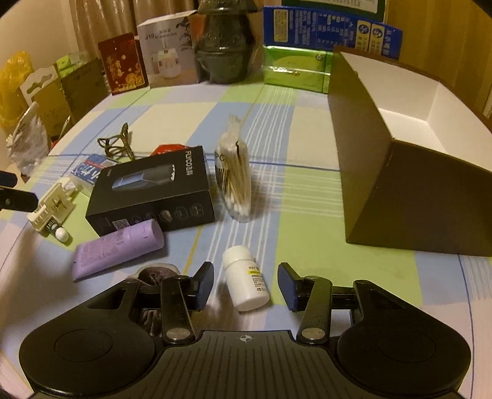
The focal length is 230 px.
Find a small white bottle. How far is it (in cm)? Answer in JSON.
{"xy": [245, 281], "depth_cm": 16.1}
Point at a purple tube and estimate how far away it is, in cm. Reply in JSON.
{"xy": [128, 243], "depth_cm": 18.6}
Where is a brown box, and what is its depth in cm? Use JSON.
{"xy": [414, 150], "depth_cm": 11.3}
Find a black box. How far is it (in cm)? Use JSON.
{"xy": [166, 187], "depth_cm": 20.3}
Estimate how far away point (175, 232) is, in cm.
22.4
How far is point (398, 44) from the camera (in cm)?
27.9
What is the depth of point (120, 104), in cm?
45.5
